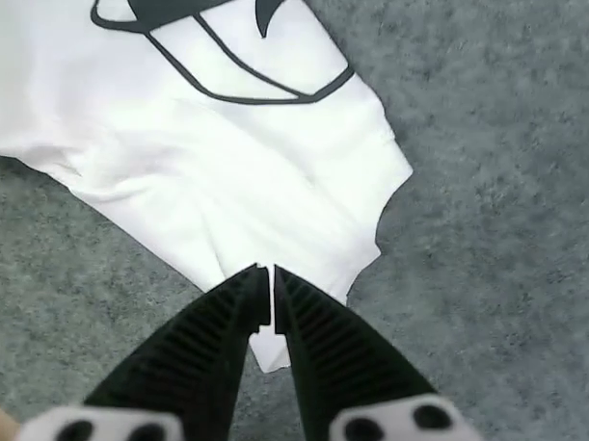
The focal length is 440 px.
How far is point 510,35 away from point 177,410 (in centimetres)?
20.2

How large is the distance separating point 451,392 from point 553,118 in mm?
163

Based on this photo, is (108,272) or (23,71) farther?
(108,272)

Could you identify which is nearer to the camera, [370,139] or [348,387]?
[348,387]

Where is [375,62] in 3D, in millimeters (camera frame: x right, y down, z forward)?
(36, -71, 195)

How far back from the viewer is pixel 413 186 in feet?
0.710

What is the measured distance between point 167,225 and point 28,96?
3.20 inches

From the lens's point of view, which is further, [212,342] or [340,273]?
[340,273]

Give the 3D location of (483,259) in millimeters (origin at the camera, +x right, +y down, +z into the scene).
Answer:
(100, 21, 233)

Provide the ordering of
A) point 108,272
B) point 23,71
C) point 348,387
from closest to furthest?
point 348,387 → point 23,71 → point 108,272

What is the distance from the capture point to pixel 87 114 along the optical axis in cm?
19.5

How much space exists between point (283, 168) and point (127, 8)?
0.094 meters

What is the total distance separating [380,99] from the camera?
0.201 metres

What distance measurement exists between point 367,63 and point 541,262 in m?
0.142

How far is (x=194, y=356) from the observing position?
94 millimetres

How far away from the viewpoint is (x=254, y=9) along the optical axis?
0.604 ft

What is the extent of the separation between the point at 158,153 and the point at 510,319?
8.19 inches

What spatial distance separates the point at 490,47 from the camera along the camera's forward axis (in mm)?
196

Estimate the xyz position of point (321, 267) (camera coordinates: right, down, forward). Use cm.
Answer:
(1.3, 2.3, 21.9)

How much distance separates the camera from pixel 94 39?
18.5 centimetres

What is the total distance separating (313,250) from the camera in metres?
0.216

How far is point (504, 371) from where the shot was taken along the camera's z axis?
260mm

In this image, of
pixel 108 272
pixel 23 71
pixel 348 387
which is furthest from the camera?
pixel 108 272
